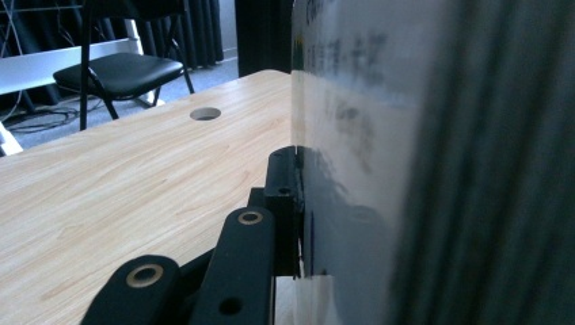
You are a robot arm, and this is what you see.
Along the viewing direction, how far away is the light wooden tabletop @ (122,183)?
A: 0.9 m B: 0.3 m C: 0.5 m
Answer: B
Along the viewing direction, how far away is the black folding chair @ (118,67)?
A: 1.2 m B: 0.7 m
Answer: A
Along the viewing direction, how far away is point (26,165)?
A: 0.4 m B: 0.2 m
Answer: A
Along the viewing direction, how far away is point (52,98)?
A: 1.7 m B: 0.5 m C: 0.3 m D: 0.9 m
Answer: A
Along the viewing direction, how far away is point (136,54)?
A: 1.3 m B: 2.4 m C: 4.6 m
Answer: A
Along the viewing direction, how far away is point (99,118)?
A: 3.1 m B: 1.5 m C: 0.7 m D: 0.4 m
Answer: B
Measure how far the light wooden tabletop @ (122,183) and point (560,304) are from each other. A rough figure will do.
Answer: 0.4 m
Can you tell how far point (110,27) is from the camera?
A: 1.8 m B: 5.5 m C: 1.0 m D: 3.1 m
Answer: A
